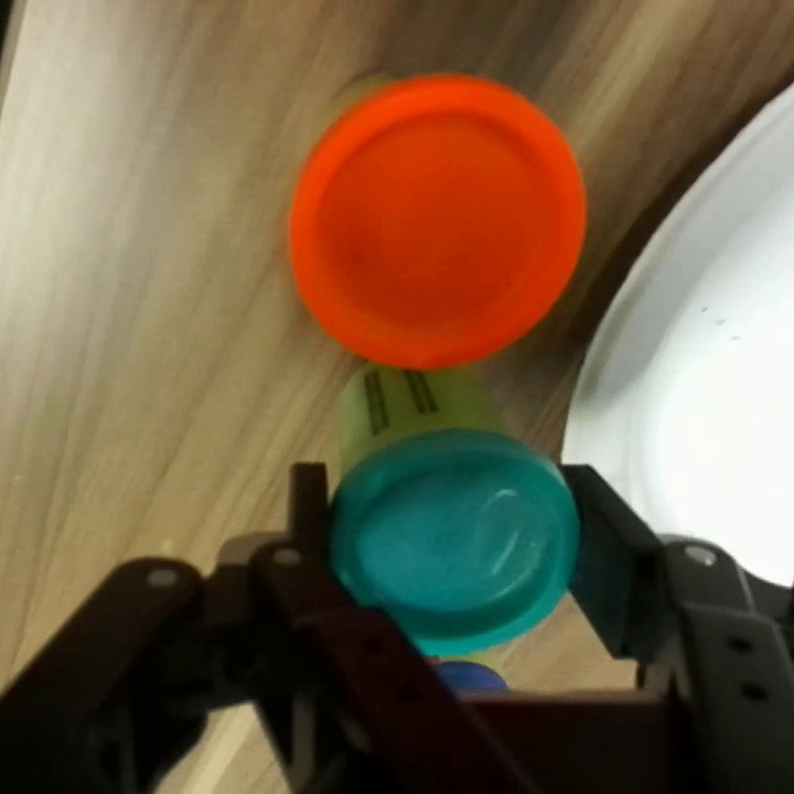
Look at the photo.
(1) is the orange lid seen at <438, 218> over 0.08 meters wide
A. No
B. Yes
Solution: A
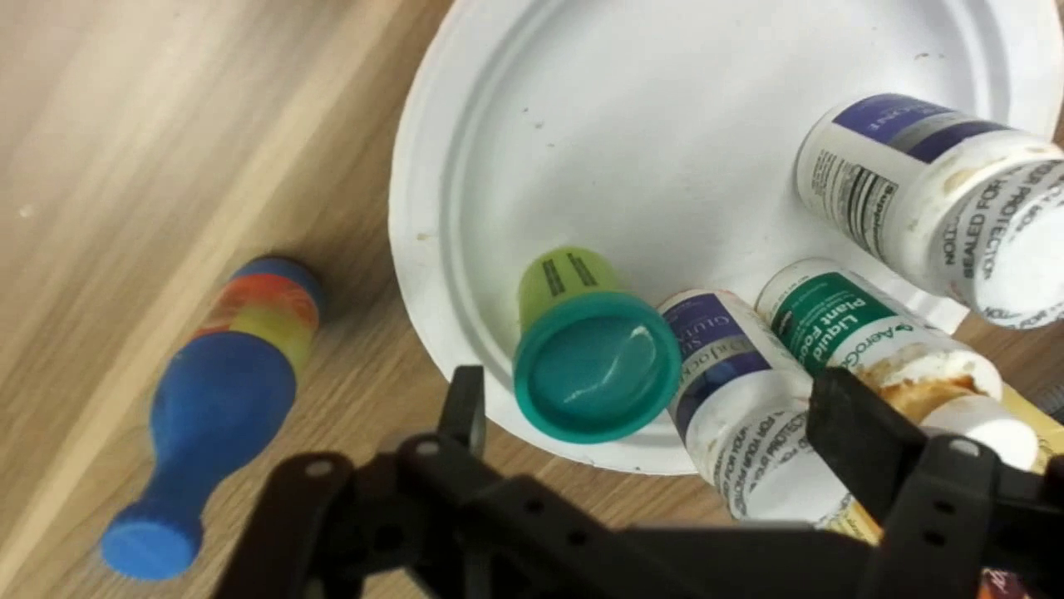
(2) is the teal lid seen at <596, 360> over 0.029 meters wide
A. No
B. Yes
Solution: B
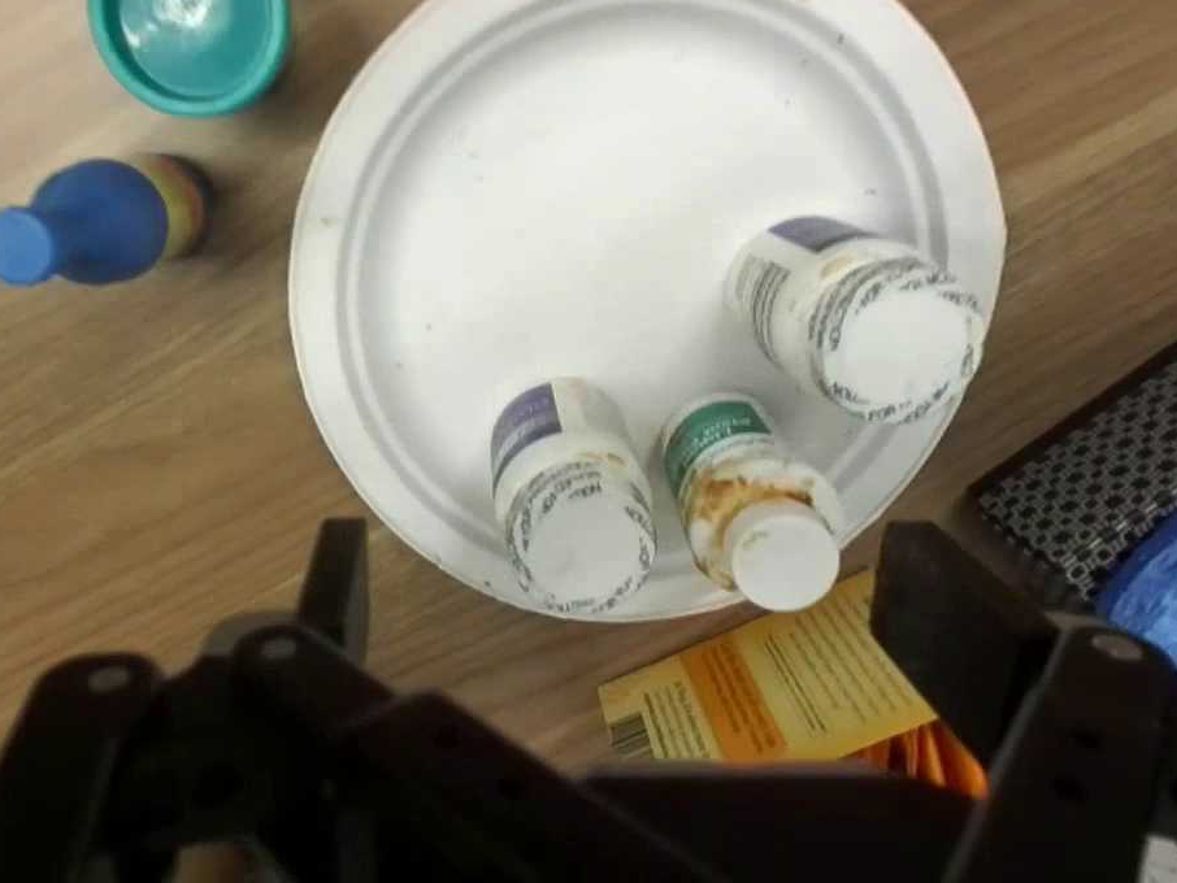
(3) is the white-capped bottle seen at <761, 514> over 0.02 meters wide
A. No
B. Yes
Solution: B
